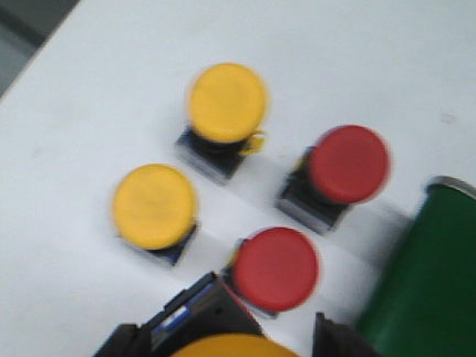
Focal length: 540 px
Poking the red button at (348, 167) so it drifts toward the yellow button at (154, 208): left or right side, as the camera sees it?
right
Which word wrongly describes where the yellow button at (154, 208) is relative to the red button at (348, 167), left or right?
right
